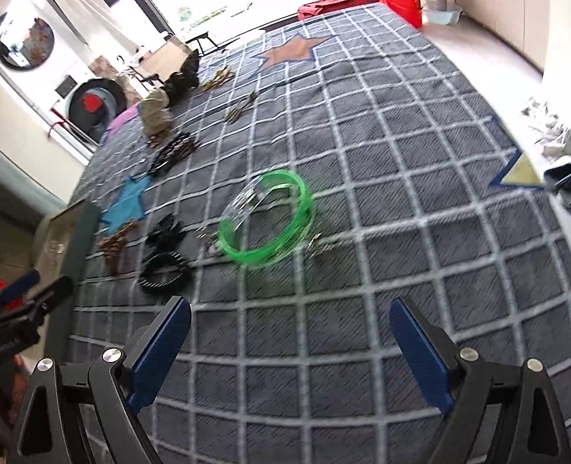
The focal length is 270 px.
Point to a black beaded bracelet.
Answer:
(164, 272)

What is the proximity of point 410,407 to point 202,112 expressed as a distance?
407 mm

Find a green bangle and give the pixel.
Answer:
(268,219)

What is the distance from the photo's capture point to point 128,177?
0.36m

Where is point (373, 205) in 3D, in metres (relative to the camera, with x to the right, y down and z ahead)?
(0.061, -0.019, 0.178)

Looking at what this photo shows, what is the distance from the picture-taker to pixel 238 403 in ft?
0.48

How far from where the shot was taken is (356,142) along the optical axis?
0.21 m

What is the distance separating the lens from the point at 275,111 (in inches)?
10.85

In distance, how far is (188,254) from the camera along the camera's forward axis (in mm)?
225

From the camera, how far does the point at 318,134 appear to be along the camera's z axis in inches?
9.06

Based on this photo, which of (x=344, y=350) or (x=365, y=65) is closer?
(x=344, y=350)

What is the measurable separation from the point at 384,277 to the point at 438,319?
4.2 cm

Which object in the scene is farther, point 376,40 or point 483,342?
point 376,40

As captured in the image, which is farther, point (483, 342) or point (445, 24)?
point (445, 24)

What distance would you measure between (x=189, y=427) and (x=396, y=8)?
1.99 meters

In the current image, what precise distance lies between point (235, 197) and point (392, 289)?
0.15 metres

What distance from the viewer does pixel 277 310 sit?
0.17 metres

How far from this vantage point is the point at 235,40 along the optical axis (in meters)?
1.63

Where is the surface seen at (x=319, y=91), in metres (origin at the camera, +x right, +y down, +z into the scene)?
(0.037, -0.156, 0.267)
